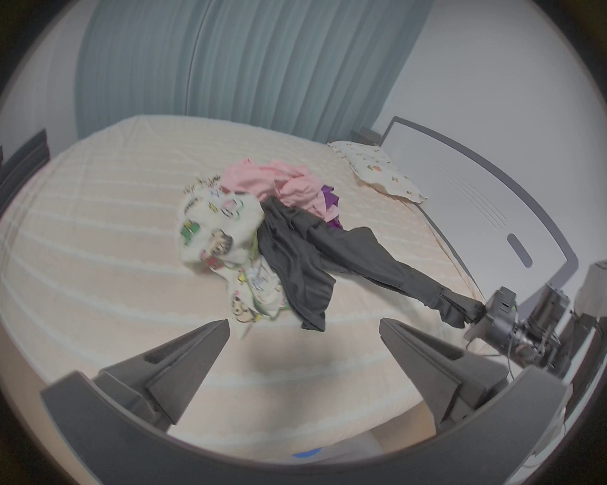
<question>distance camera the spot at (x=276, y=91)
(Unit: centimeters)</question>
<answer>Estimated at 105.1cm.</answer>
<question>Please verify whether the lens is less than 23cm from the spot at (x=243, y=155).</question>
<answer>no</answer>
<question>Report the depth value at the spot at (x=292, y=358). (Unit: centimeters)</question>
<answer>It's about 19.6cm away.</answer>
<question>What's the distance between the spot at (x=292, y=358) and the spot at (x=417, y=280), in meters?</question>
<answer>Looks like 0.237m.</answer>
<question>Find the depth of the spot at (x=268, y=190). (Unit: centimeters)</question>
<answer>I'd estimate 32.6cm.</answer>
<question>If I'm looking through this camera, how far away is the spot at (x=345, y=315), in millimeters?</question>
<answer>267mm.</answer>
